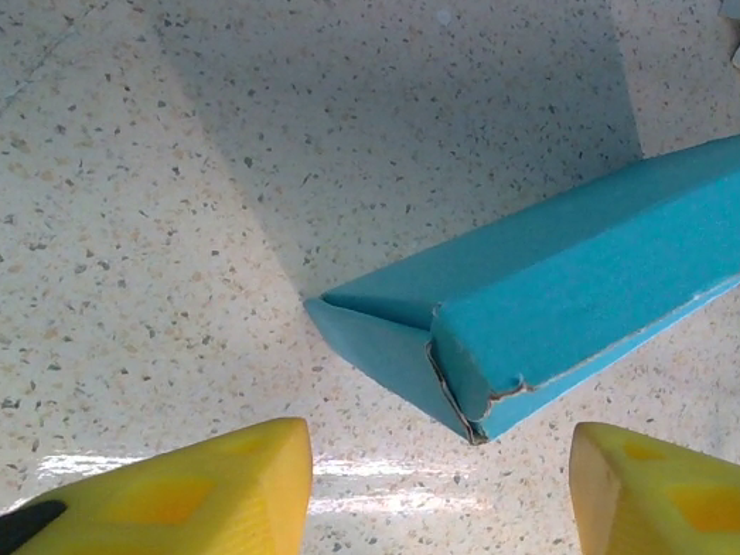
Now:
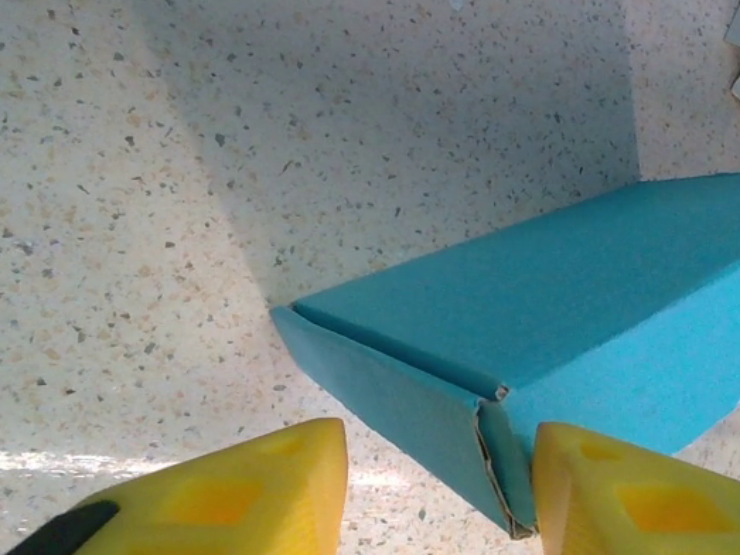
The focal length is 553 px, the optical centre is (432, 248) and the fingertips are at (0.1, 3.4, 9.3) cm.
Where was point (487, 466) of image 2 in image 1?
[442, 386]
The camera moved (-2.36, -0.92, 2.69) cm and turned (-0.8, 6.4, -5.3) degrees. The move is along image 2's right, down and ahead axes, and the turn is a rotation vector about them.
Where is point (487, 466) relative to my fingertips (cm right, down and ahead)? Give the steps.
Same point in image 1: (442, 386)
Lens distortion: small
Corrected for the turn = (442, 386) rotated by (0.8, -6.4, 5.3) degrees = (368, 376)
Parallax in x = 368 - 487 = -119 px
Pixels from centre = 368 - 432 = -64 px
Depth = (focal length * move right - pixels from centre * move ahead) / parallax = (553 * (-2.36) - (-64) * 2.69) / (-119) = (-1305.08 - (-172.16)) / (-119) = -1132.92 / (-119) = 9.5 cm
Right of the camera = (x - centre x) * depth / focal length = (487 - 432) * 9.5 / 553 = 0.9 cm
Down from the camera = (y - centre y) * depth / focal length = (466 - 248) * 9.5 / 553 = 3.7 cm
From the fingertips = (right, down, depth) - fingertips = (0.9, 3.7, 9.5) - (0.1, 3.4, 9.3) = (0.8, 0.3, 0.2) cm
Between the fingers? yes
